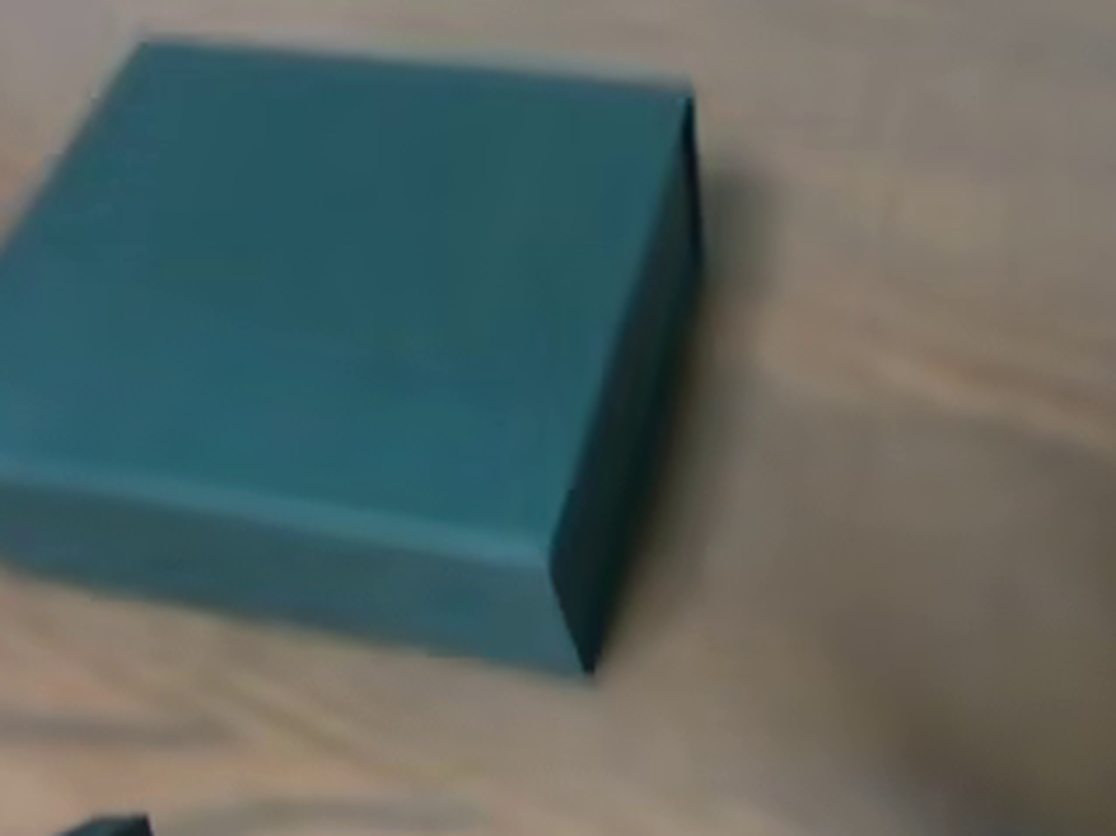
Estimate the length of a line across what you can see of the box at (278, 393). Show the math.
Actual span ~ 19.1 cm
Edge pixels: (238, 613), (340, 56)
Apparent span = sqrt((340 - 238)**2 + (613 - 56)**2) = 566 px
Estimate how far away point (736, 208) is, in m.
0.457
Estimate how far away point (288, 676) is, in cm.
35.9
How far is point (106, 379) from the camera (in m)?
0.318
